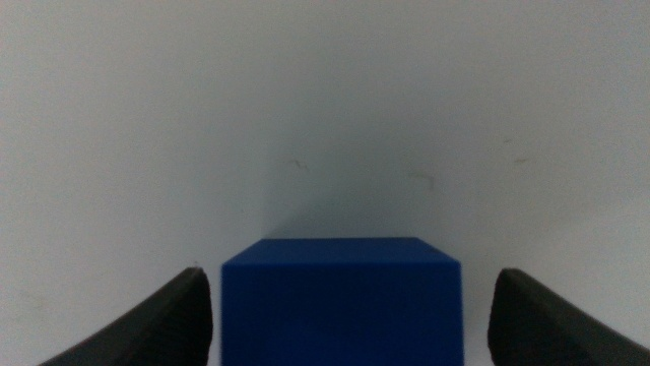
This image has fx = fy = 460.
Which gripper-frame move puts the fingers right at the blue cube? Approximately 0 cm to the left, 1 cm up and 1 cm back.
